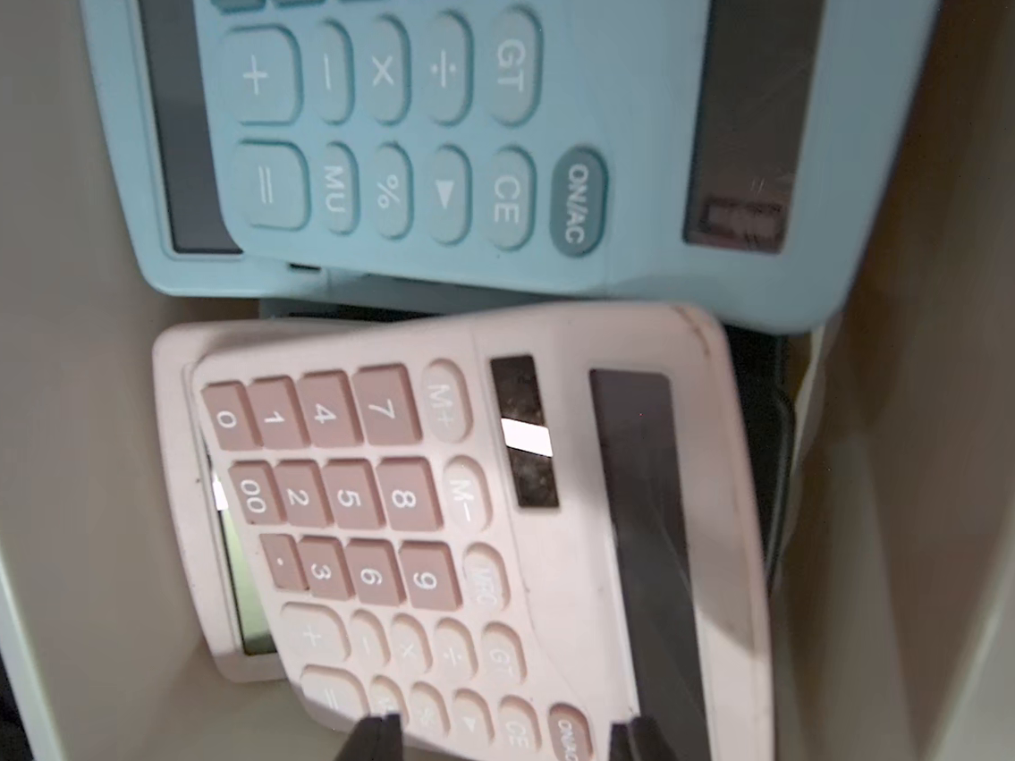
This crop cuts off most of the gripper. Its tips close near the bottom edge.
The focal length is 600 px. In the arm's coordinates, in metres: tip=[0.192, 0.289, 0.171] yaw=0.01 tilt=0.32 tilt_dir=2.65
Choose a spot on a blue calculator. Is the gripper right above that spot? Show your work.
Blue calculator: pixel (453, 93)
Where the gripper would land: (576, 591)
Offset right in the picture ≈ -0.028 m
Offset up in the picture ≈ 0.096 m
Picture right, in the arm's axes = (cos(yaw), sin(yaw)) = (cos(0.01), sin(0.01)) = (1.000, 0.010)
Picture up, in the arm's axes = (-sin(yaw), cos(yaw)) = (-0.010, 1.000)
Move = offset right · picture right + offset up · picture up = -0.028 · (1.000, 0.010) + 0.096 · (-0.010, 1.000) = (-0.029, 0.096) m
Goal = tip + move = (0.192, 0.289) + (-0.029, 0.096) = (0.163, 0.385) m
Length of the move = √((-0.029)² + 0.096²) = 0.100 m
Lined up (within 0.02 m)? 0.100 ≥ 0.02, so no
